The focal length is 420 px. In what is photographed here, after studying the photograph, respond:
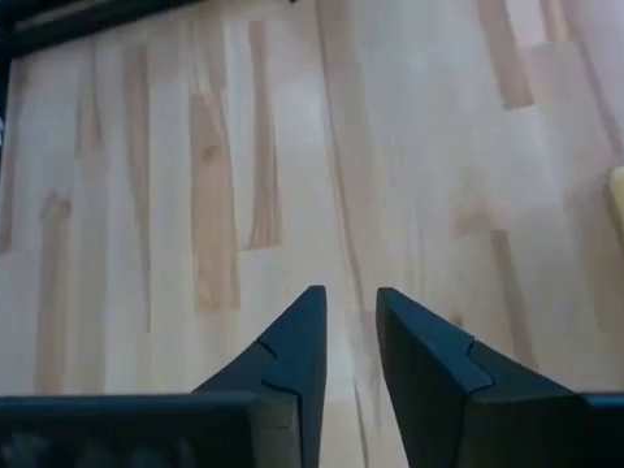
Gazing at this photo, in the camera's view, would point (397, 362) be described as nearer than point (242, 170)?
Yes

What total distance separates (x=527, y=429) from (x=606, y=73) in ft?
1.235

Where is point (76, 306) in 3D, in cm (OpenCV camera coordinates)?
(-22.2, 6.8, 40.0)

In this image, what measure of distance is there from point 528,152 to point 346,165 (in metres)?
0.145

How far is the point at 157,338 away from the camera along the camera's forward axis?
0.370m

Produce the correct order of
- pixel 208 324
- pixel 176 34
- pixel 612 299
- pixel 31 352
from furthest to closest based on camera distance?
pixel 176 34 → pixel 31 352 → pixel 208 324 → pixel 612 299

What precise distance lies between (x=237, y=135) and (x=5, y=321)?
29.2cm

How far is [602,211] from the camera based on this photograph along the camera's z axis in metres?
0.301

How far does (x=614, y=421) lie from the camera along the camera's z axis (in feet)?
0.115

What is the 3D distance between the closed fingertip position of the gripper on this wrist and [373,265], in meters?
0.230

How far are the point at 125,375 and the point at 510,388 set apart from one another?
1.243 ft

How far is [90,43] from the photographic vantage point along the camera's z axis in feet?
1.570

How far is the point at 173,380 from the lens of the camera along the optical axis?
357 millimetres

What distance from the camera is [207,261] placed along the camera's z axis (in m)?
0.375

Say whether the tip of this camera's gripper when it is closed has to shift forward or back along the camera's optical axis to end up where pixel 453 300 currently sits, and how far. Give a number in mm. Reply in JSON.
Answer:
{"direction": "forward", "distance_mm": 205}

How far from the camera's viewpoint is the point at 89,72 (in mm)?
468

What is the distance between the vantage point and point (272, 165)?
38.0 cm

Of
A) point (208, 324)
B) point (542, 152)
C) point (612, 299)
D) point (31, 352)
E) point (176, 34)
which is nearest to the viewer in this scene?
point (612, 299)

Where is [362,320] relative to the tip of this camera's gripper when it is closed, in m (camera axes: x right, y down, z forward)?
(0.026, 0.049, 0.219)

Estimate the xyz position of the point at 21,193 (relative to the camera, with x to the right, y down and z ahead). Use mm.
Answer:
(-309, -44, 451)

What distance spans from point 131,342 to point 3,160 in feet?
0.891

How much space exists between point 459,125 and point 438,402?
315 millimetres

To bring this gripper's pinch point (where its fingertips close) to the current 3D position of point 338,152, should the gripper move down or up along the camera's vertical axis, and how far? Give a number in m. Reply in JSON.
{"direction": "up", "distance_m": 0.089}

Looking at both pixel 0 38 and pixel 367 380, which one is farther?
pixel 0 38

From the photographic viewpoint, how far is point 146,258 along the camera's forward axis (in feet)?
1.286

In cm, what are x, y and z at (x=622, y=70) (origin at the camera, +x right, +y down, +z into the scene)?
(24.3, -12.8, 32.0)

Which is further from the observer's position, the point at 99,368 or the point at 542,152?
the point at 99,368
